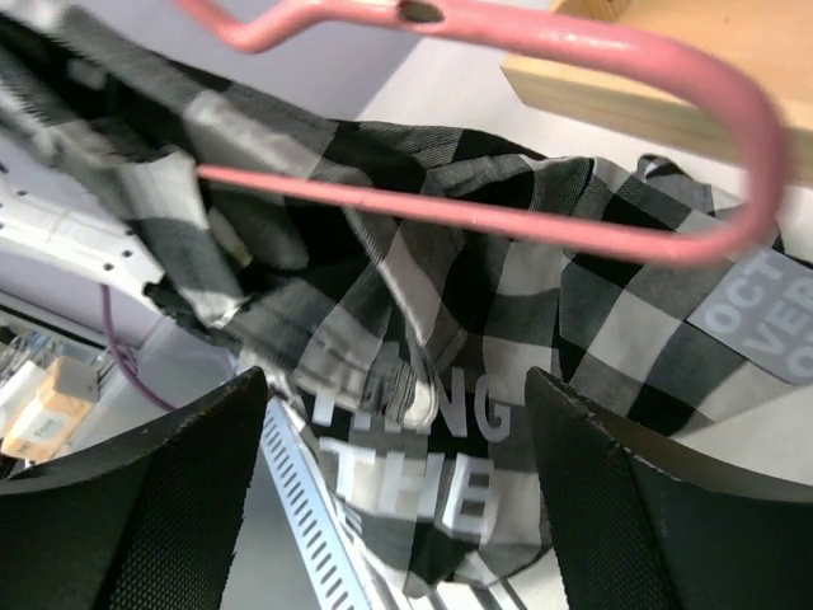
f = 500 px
How far apart are the jaw tips and the wooden base tray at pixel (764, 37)? [cm] Answer: ~39.5 centimetres
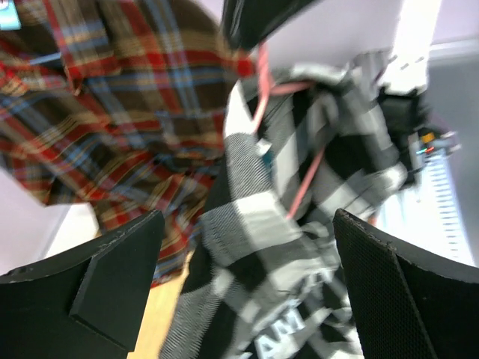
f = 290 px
How far apart are the jaw tips and the shirt at pixel (112, 126)? [cm] Answer: ~38.1 centimetres
